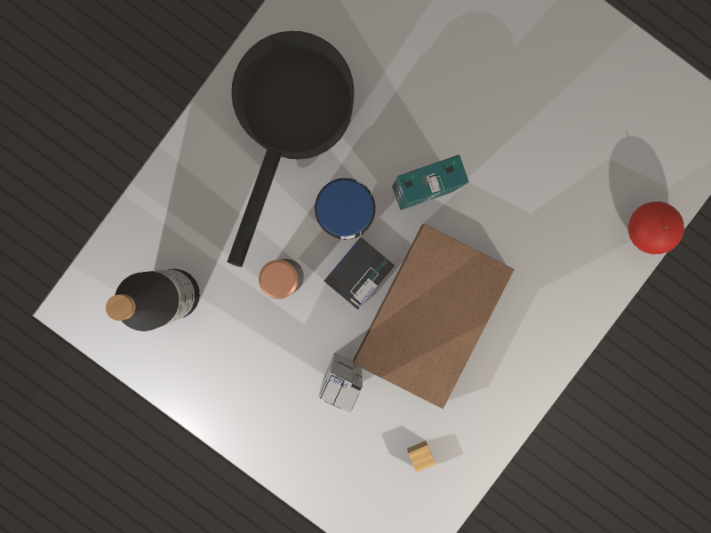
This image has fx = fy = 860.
distance camera pixel (150, 87)
Tell me briefly.
The photo places pixel (150, 87) at a depth of 7.1 ft.
how far apart the box at pixel (433, 315) and the can at pixel (281, 278)
Answer in a sentence.
As the crow flies, the box at pixel (433, 315) to the can at pixel (281, 278) is 0.8 ft.
Measure the straight-line distance from the bottle at pixel (154, 298) to the pot at pixel (288, 109). Answer in a sentence.
The bottle at pixel (154, 298) and the pot at pixel (288, 109) are 1.2 ft apart.
Which one's nearer, the bottle at pixel (154, 298) or pixel (388, 352)? Answer in a sentence.
Between the bottle at pixel (154, 298) and pixel (388, 352), the one that comes first in depth is the bottle at pixel (154, 298).
Seen from the camera, which is farther off, the pot at pixel (288, 109) or pixel (75, 369)? Answer in a sentence.
Of the pot at pixel (288, 109) and pixel (75, 369), the more distant from the viewpoint is pixel (75, 369).
Report the depth value at the box at pixel (433, 315). Answer in a sentence.
The distance between the camera and the box at pixel (433, 315) comes out to 4.1 ft.
Which is closer to the camera if you compare pixel (665, 2) and pixel (139, 290)? Answer in a sentence.
Out of pixel (665, 2) and pixel (139, 290), closest to the camera is pixel (139, 290).
The can at pixel (281, 278) is how far from the camera? Answer in a sentence.
The scene depth at the can at pixel (281, 278) is 3.8 ft.
